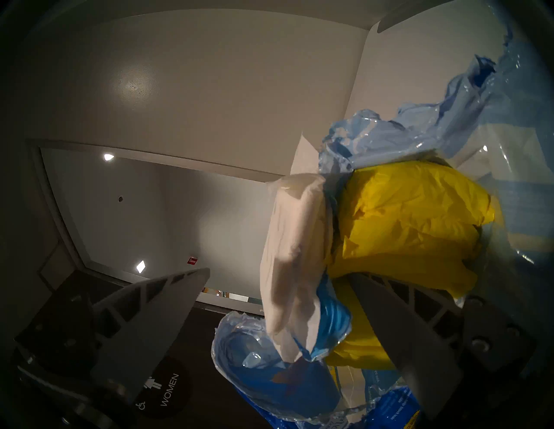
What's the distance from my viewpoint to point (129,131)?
About 0.644 metres.
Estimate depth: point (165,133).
About 0.639 metres.
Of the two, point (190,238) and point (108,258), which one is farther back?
Point (190,238).
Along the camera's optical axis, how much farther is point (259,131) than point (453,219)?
About 0.507 metres.
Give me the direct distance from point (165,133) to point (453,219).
About 0.750 metres.
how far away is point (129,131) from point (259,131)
About 0.450 metres.
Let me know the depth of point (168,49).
About 0.507 metres.
